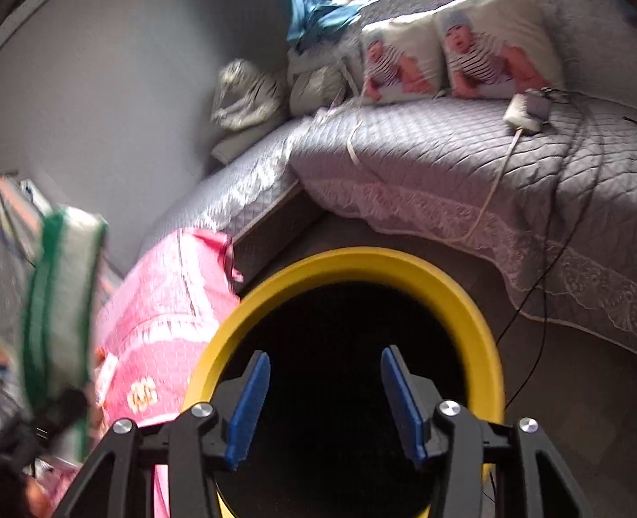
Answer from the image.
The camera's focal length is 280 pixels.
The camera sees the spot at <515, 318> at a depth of 528 millimeters.
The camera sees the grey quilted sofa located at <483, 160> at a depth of 411 millimeters.
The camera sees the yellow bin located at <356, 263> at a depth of 241 millimeters.
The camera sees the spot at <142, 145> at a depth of 1574 millimeters.
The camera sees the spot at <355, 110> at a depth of 1048 millimeters.
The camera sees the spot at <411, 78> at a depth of 788 millimeters.
